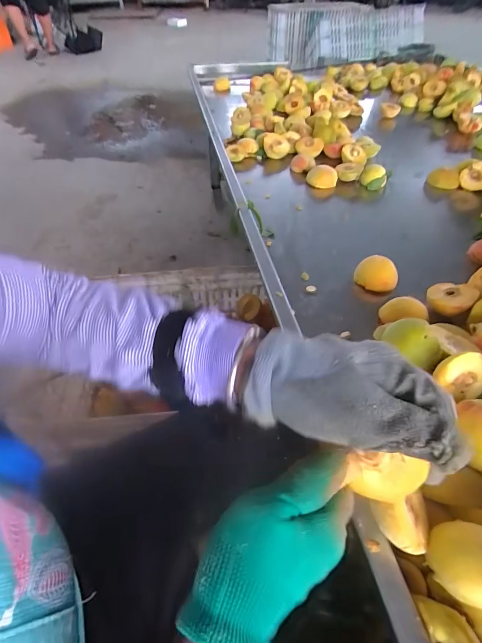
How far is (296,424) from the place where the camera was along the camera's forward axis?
0.727ft

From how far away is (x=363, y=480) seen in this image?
0.234 meters

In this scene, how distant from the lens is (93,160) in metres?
1.979

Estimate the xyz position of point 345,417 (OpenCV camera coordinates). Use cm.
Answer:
(5.8, 5.3, 19.4)

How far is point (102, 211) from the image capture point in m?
1.721

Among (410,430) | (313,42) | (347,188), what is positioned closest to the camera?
(410,430)

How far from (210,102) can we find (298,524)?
4.608 ft

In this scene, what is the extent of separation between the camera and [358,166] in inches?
31.72

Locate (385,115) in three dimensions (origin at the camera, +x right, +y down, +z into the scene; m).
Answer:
(0.453, -0.646, 1.105)

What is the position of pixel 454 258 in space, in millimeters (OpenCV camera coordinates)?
(374, -110, 615)

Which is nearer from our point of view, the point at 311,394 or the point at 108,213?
the point at 311,394

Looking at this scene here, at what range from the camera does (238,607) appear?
17.0 cm

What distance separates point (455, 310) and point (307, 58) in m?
2.007

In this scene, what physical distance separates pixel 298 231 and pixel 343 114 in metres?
0.625

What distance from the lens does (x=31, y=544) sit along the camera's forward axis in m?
0.204

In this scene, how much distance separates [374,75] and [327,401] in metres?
1.636

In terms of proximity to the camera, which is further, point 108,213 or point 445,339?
point 108,213

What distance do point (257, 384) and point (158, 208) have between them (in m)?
1.635

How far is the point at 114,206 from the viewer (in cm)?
168.0

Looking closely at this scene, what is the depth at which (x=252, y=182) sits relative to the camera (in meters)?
0.843

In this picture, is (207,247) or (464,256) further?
(207,247)

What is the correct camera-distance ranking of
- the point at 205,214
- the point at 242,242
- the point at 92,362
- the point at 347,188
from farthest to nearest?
1. the point at 205,214
2. the point at 242,242
3. the point at 347,188
4. the point at 92,362

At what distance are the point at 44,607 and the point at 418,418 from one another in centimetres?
22.9
